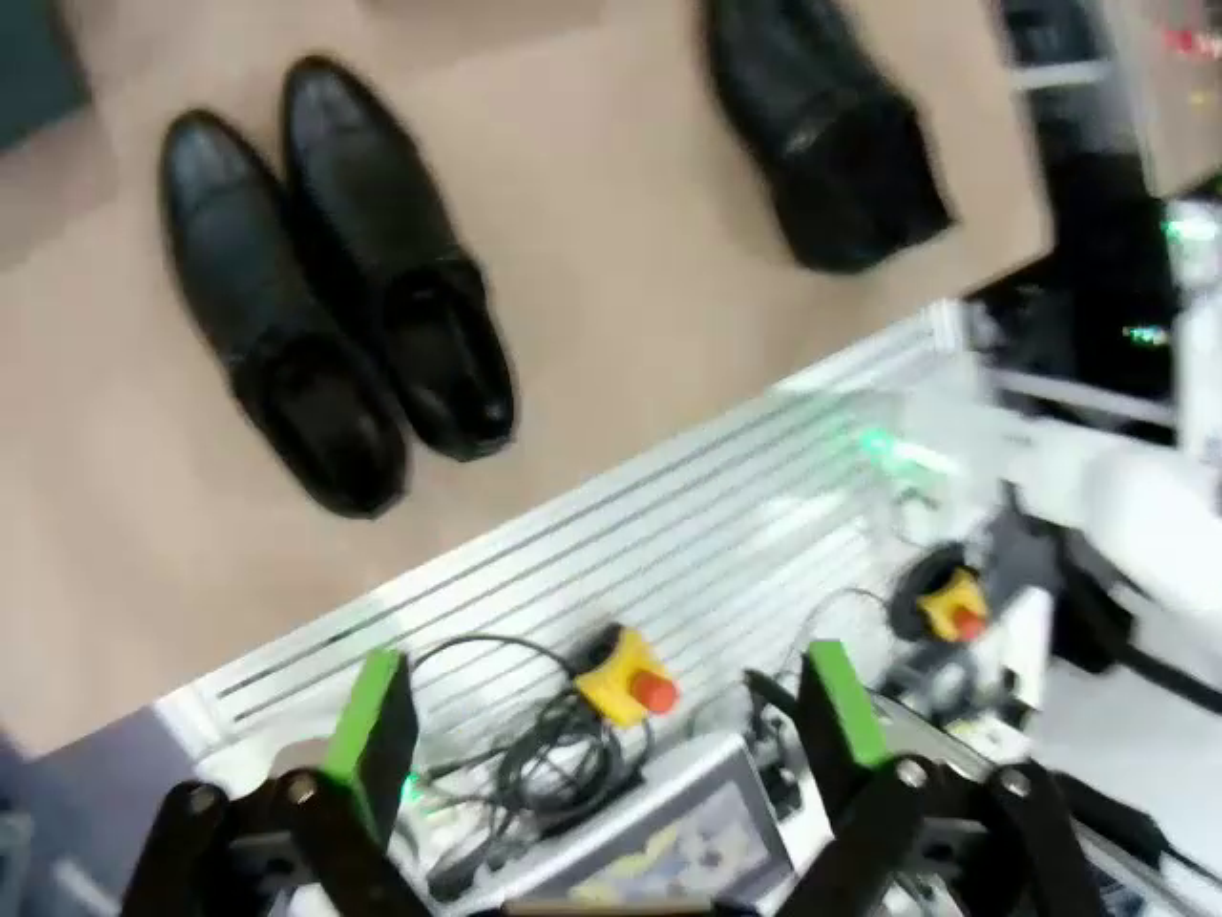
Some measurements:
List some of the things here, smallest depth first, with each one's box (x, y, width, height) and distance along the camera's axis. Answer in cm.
- black leather shoe: [283, 57, 233, 403], 33.5 cm
- black leather shoe: [160, 111, 249, 407], 34.7 cm
- black leather shoe: [705, 0, 246, 273], 46.2 cm

